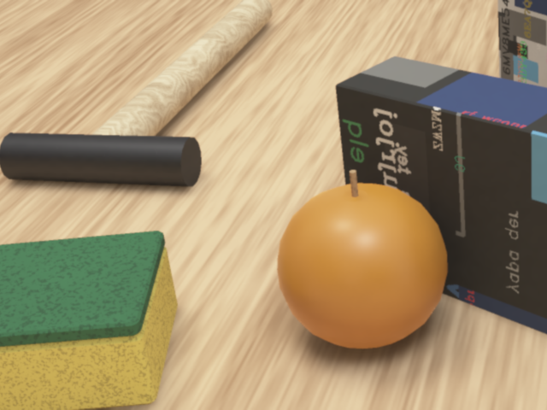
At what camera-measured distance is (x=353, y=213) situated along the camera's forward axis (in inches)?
14.56

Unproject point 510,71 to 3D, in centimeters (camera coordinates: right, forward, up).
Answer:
(12.1, 51.3, 6.8)

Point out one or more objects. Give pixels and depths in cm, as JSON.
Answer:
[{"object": "hammer", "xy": [139, 117], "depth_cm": 58.3}]

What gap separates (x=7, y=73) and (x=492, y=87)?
46.0 centimetres

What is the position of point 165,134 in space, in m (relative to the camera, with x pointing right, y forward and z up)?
(-0.065, 0.613, 0.042)

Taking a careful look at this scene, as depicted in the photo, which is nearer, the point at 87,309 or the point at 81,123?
the point at 87,309

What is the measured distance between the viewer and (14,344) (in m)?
0.37

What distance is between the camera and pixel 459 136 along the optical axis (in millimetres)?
379

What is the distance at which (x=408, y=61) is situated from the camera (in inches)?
16.95

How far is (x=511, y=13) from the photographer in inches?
19.61

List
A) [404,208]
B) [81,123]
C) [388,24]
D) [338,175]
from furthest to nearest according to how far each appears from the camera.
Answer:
1. [388,24]
2. [81,123]
3. [338,175]
4. [404,208]

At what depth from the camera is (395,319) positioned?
368 millimetres

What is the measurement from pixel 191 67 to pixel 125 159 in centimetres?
12.9

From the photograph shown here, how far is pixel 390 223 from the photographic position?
1.204 feet

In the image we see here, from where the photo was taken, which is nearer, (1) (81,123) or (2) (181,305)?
(2) (181,305)

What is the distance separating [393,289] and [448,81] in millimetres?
94

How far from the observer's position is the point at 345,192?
383 millimetres

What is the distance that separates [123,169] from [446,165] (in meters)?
0.21
